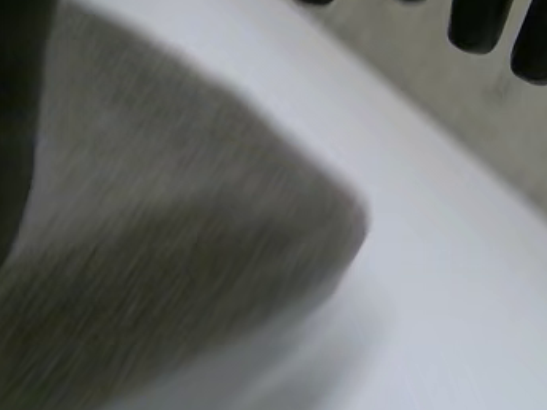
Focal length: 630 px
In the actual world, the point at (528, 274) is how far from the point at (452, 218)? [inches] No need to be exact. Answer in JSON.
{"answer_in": 3}
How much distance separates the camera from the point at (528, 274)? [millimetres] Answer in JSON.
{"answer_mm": 490}
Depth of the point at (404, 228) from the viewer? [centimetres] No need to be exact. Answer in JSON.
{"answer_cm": 42}
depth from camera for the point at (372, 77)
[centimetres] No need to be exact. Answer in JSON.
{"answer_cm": 69}
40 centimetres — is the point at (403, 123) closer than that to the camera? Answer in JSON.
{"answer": false}
